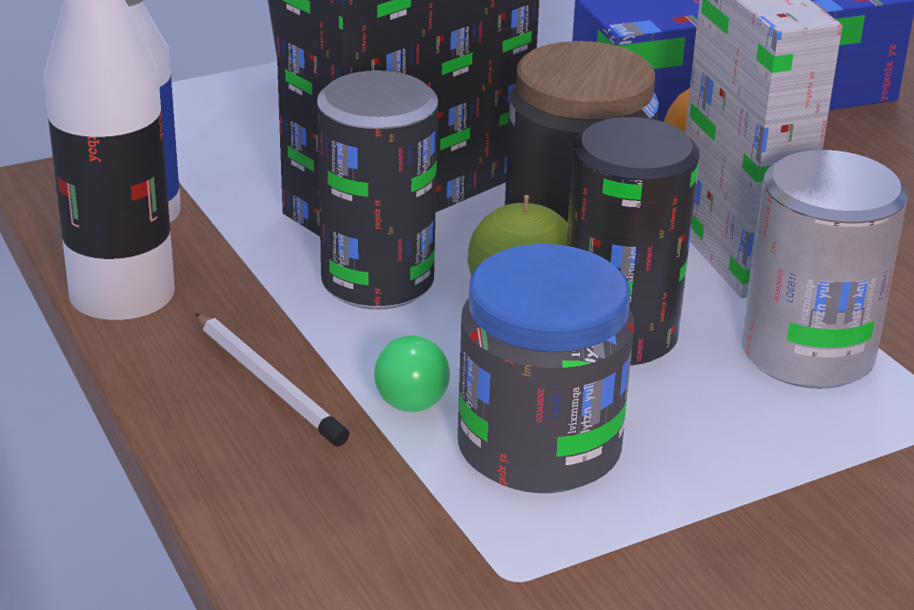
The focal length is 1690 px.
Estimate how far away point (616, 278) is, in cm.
81.2
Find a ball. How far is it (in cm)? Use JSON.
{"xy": [411, 374], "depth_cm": 85.9}
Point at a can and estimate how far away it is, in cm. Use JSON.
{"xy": [638, 217], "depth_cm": 87.0}
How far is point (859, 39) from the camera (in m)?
1.174
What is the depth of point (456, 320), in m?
0.958
